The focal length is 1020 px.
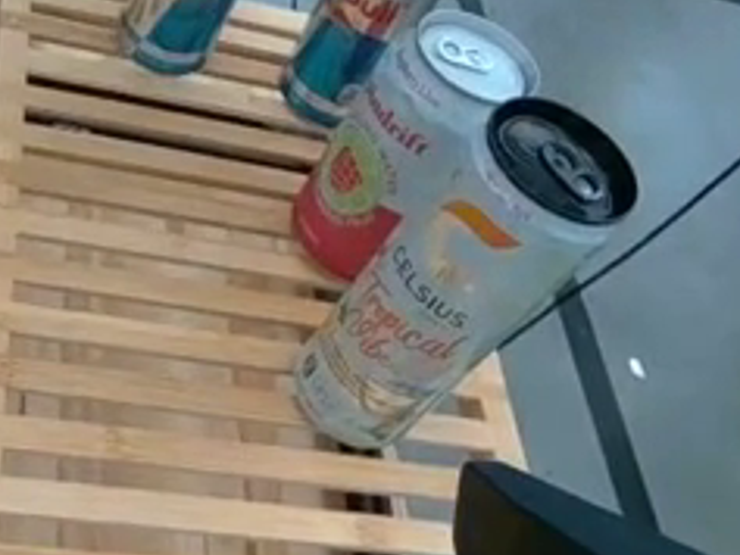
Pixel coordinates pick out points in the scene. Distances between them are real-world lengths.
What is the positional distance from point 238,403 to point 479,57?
17.4 centimetres

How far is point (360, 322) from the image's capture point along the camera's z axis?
39.9 centimetres

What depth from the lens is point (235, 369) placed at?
44.4cm

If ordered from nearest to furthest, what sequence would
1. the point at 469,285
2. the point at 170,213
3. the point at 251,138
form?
the point at 469,285, the point at 170,213, the point at 251,138

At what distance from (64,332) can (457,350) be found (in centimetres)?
15.8

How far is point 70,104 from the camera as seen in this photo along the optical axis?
0.489 m

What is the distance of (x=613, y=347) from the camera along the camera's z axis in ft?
7.185

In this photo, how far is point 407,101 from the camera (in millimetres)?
429

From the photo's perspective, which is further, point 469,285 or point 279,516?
point 279,516

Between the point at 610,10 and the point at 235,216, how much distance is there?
8.967ft

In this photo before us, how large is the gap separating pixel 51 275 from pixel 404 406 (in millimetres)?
158

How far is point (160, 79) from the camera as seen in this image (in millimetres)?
524

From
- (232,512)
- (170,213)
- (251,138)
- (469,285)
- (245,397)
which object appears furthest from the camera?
(251,138)

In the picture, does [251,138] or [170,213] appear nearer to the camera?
[170,213]

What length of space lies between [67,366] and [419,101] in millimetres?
178

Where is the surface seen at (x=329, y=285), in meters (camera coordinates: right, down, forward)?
(-0.021, 0.004, 0.494)

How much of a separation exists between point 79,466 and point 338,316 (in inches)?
5.79

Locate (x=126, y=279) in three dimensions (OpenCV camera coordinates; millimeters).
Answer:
(-107, 0, 440)

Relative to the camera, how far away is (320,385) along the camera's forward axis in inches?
16.75

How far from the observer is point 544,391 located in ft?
6.647

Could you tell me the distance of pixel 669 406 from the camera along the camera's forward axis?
216.1 centimetres

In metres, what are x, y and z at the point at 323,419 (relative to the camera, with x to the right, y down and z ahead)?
(-0.021, 0.060, 0.431)
